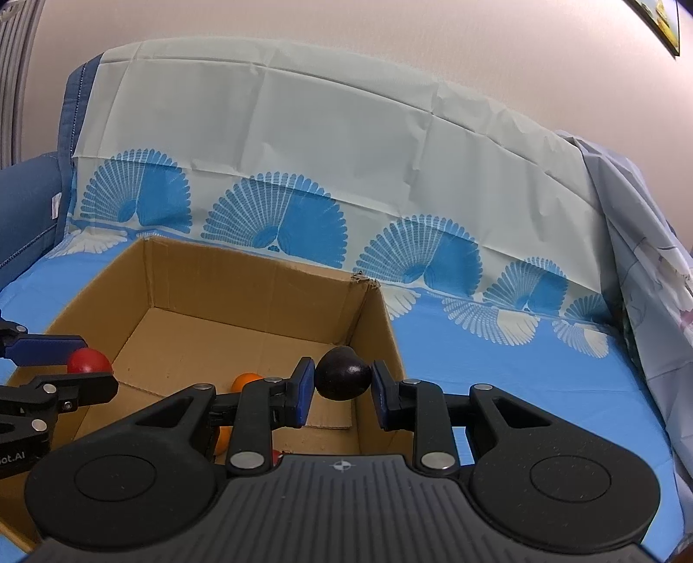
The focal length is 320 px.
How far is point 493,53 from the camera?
590 millimetres

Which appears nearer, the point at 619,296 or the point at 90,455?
the point at 90,455

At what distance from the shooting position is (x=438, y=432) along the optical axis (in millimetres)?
68

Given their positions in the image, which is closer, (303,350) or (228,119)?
(303,350)

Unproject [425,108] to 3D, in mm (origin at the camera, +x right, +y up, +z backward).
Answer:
(160, 353, -541)

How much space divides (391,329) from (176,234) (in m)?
0.482

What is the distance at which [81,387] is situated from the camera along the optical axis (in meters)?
0.120

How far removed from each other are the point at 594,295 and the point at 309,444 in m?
0.852

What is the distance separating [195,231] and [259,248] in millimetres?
130

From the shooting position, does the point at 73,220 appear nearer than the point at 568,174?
Yes

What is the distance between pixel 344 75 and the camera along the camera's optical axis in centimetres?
50.7

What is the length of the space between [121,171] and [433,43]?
0.749 meters

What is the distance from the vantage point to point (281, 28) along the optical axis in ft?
1.813

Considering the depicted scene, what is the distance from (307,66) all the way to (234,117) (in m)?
0.166

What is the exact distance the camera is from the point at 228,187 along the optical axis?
544mm

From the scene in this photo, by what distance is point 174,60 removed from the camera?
45.0cm

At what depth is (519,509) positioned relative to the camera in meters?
0.039

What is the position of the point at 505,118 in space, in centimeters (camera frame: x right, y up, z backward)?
(34.8, 36.9, -55.9)

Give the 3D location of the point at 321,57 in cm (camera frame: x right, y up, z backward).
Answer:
(-3.9, 43.9, -49.3)

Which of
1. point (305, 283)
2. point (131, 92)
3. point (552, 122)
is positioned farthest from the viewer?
point (552, 122)

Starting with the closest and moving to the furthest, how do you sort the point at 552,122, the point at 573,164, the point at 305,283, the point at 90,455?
the point at 90,455 → the point at 305,283 → the point at 573,164 → the point at 552,122

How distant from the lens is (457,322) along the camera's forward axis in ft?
1.903

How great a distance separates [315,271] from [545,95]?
2.709 ft
